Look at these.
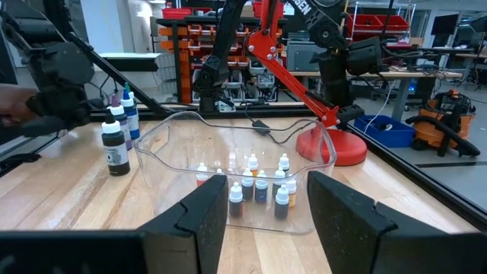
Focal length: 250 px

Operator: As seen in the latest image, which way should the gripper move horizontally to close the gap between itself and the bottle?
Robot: Left
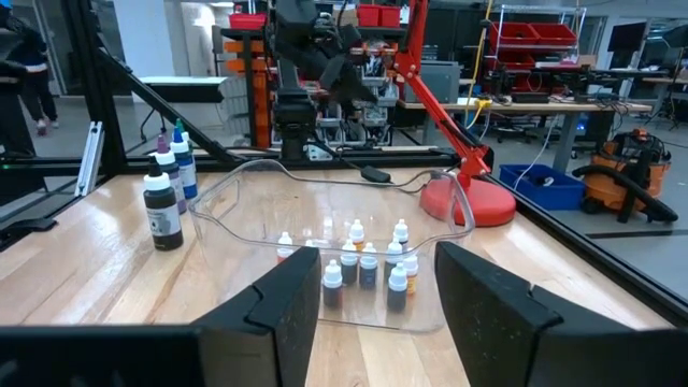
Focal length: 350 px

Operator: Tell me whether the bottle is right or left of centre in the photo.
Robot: Left
